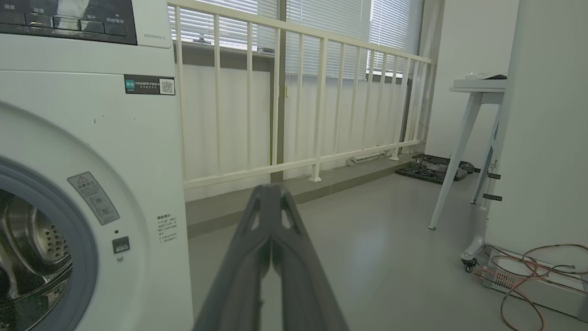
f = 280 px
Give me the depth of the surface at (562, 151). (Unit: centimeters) 95.9
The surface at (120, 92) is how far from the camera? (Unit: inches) 13.1
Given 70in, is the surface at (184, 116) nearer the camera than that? yes
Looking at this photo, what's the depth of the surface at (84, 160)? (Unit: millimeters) 330
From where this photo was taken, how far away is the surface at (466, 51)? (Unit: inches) 93.3
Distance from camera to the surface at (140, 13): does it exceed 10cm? yes
